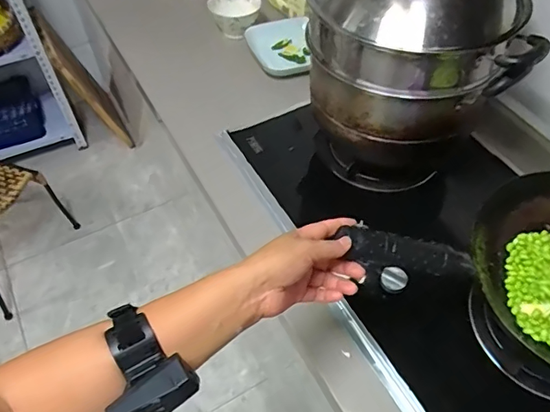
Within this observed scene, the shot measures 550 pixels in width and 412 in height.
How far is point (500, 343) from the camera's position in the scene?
635mm

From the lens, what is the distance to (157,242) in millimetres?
1709

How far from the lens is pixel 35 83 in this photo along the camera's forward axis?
5.834 ft

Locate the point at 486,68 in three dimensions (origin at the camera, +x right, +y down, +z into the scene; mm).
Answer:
(298, -193, 653)

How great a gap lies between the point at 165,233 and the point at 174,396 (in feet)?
4.487

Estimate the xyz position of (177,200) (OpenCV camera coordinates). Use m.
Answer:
(-0.360, -0.021, 1.805)

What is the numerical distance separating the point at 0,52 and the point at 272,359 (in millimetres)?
1322

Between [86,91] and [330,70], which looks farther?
[86,91]

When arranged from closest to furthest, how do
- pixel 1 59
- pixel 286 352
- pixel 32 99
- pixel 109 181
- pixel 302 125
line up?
pixel 302 125
pixel 286 352
pixel 1 59
pixel 32 99
pixel 109 181

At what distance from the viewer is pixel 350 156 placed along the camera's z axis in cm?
82.3

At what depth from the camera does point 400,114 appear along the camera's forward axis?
0.699 metres

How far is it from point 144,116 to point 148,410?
5.559ft

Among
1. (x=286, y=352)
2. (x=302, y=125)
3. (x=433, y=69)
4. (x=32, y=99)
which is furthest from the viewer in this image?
(x=32, y=99)

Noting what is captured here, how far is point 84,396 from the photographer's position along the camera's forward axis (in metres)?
0.393

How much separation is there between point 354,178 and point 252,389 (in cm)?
83.1

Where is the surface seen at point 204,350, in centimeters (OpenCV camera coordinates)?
(-6.3, 13.1, 43.4)

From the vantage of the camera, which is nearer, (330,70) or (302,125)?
(330,70)

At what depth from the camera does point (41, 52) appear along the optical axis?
1.705 m

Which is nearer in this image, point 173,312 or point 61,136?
point 173,312

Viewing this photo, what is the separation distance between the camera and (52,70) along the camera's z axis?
172.9cm

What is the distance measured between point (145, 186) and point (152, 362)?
5.030 feet

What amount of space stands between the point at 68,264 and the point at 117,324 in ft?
4.471

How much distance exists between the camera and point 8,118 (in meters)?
1.826
